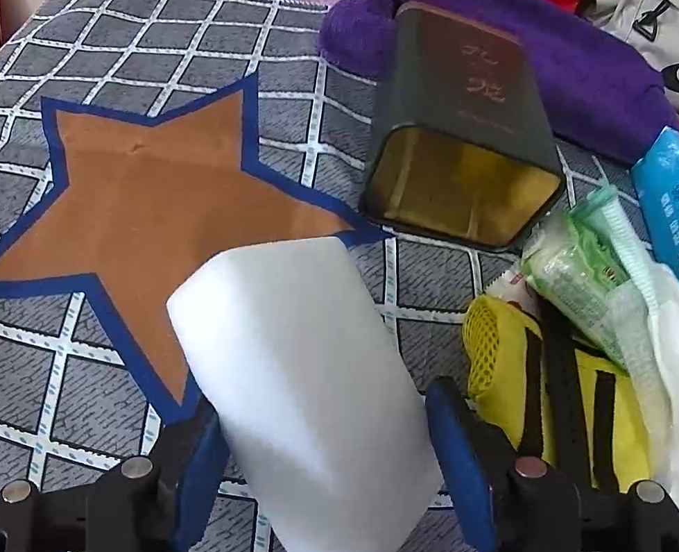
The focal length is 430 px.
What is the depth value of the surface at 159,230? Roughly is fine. 17 cm
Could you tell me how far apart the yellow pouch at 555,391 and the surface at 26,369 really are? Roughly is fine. 21 cm
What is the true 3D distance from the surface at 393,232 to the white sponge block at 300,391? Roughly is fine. 12 cm
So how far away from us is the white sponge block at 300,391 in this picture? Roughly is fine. 10 cm
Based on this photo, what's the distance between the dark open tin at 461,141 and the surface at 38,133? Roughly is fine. 21 cm
